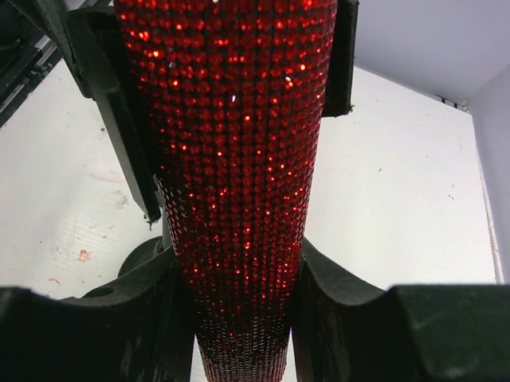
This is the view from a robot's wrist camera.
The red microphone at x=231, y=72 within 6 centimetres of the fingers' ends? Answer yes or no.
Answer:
no
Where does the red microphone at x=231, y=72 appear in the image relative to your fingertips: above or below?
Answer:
above
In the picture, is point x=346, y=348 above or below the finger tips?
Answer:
below
